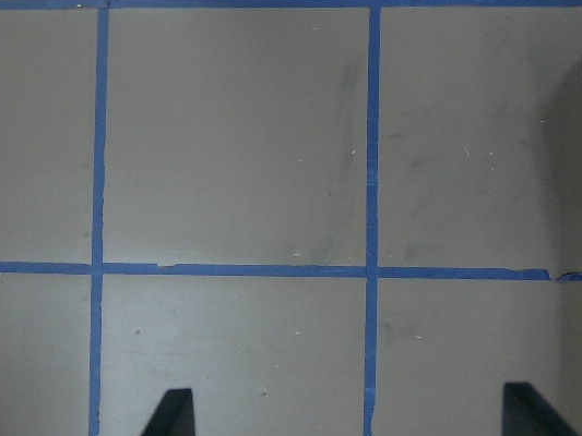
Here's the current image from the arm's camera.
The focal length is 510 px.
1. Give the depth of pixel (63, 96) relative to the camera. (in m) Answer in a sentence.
From the viewpoint of this photo, pixel (63, 96) is 0.456 meters away.
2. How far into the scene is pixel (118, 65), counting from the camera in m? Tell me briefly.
Along the camera's viewing axis, pixel (118, 65) is 0.452 meters out.
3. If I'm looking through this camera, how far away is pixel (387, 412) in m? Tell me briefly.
The scene depth at pixel (387, 412) is 0.442 meters.
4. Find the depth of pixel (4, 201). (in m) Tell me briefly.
Pixel (4, 201) is at a depth of 0.460 meters.
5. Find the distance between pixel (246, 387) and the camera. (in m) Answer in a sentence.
The distance between the camera and pixel (246, 387) comes out to 0.449 meters.
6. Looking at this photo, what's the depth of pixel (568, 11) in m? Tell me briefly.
The scene depth at pixel (568, 11) is 0.427 meters.
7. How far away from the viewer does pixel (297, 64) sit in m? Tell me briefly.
By my estimate, pixel (297, 64) is 0.443 meters from the camera.
